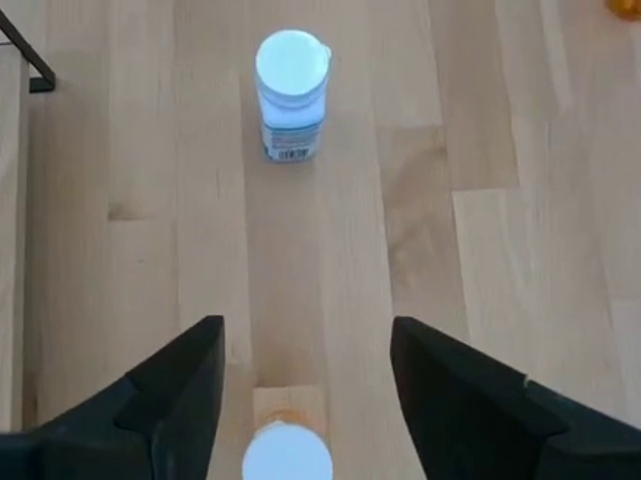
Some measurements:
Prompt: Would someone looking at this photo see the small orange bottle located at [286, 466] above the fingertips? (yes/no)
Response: No.

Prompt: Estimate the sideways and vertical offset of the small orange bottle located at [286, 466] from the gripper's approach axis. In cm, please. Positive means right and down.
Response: (0.1, 12.0)

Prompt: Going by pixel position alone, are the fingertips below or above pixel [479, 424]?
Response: Above.

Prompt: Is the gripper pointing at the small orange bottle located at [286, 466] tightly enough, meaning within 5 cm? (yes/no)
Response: No.

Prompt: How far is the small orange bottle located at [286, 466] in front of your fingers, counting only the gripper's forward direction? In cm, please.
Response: 8.7

